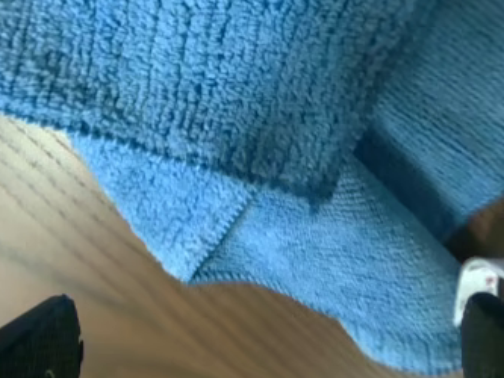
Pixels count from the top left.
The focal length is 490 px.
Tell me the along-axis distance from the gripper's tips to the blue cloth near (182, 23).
3.5 centimetres
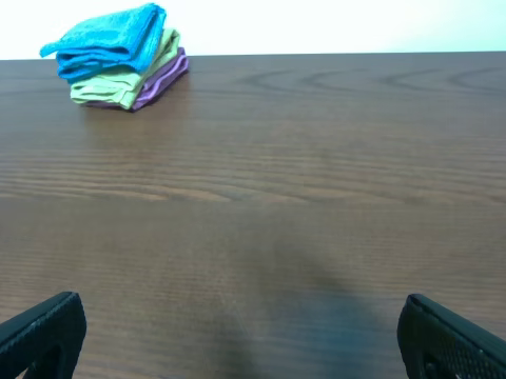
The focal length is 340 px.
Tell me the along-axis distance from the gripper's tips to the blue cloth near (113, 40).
37.7 centimetres
